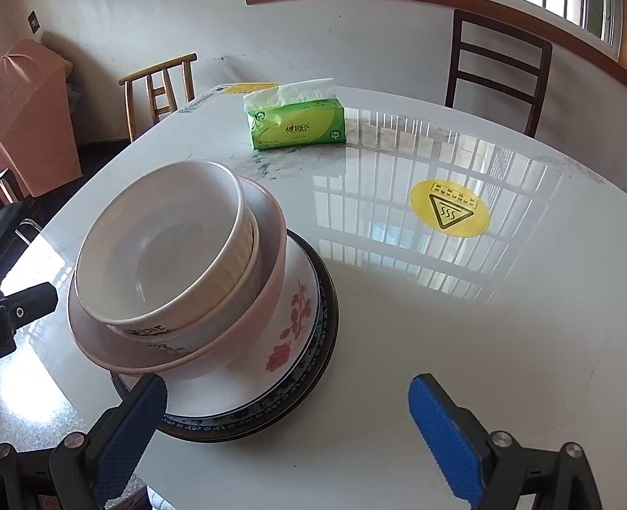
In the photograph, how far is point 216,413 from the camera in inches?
6.18

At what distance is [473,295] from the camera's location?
0.247 meters

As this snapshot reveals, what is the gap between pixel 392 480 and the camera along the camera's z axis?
158mm

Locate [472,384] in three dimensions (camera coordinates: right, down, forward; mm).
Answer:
(128, 96, 197)

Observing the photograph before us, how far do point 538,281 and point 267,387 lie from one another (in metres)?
0.287

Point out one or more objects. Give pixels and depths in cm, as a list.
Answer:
- blue-rimmed plate (240, 418): 16.6 cm
- yellow warning sticker (450, 209): 32.1 cm
- dark plate (328, 311): 21.7 cm
- green tissue pack (296, 121): 38.3 cm

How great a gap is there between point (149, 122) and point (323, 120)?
164.0 centimetres

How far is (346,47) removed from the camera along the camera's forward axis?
95.2cm

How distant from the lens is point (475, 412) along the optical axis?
182 millimetres

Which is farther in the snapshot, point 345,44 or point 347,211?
point 345,44

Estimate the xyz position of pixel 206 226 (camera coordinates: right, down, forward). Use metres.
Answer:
(-0.072, -0.021, 0.195)

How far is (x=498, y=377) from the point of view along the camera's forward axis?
197 millimetres

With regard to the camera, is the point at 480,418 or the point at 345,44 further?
the point at 345,44

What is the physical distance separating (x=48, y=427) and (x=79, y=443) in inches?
40.17

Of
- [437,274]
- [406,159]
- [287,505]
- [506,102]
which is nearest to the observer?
[287,505]

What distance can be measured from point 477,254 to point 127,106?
1.526 m

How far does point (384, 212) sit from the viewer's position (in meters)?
0.320

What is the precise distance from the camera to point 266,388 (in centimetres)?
16.8
